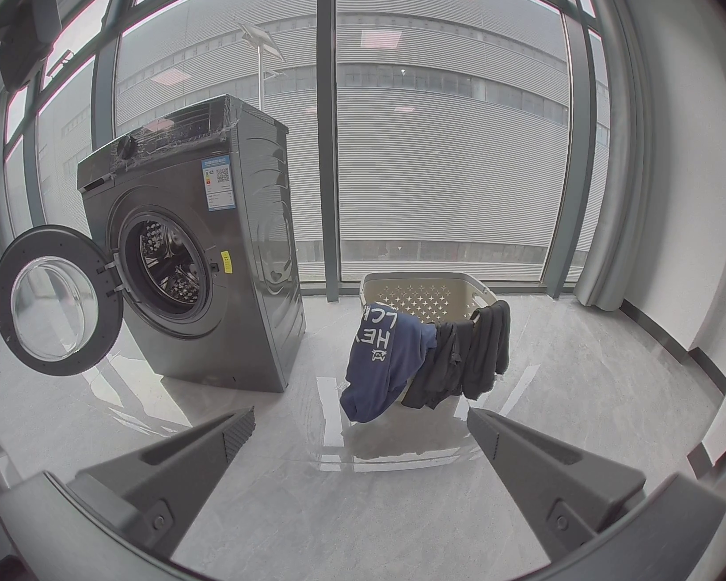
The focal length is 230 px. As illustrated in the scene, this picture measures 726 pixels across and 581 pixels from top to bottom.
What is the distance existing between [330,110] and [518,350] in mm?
1343

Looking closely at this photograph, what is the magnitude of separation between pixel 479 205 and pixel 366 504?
1.439 metres

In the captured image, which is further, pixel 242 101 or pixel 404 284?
pixel 404 284

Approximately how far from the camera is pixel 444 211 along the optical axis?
1228mm

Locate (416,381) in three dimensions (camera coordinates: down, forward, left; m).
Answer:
(0.240, 0.577, -0.141)

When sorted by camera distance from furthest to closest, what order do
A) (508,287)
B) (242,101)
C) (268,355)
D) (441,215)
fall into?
(508,287) > (441,215) > (268,355) > (242,101)

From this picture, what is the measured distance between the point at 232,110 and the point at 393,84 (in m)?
0.969

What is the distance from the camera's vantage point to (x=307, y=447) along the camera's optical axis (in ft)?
1.818

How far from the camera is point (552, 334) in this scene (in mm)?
983

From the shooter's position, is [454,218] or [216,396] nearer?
[216,396]

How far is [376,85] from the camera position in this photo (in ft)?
2.978

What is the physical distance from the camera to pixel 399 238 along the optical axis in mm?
1295

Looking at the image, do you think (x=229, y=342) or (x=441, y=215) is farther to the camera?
(x=441, y=215)

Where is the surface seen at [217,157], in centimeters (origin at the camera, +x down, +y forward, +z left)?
(-27.0, 37.2, 28.9)

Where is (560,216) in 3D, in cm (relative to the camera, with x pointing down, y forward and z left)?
(-49.2, 119.9, -130.7)

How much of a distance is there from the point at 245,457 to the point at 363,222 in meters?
1.169

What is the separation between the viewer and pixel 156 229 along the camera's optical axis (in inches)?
23.07

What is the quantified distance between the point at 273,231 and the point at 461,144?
3.559 ft

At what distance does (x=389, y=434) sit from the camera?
1.965ft

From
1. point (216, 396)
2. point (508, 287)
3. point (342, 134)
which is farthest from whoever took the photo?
point (508, 287)

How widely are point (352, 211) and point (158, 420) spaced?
4.175 ft

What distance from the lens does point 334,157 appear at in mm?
961

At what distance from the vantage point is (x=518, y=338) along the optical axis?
97.8cm
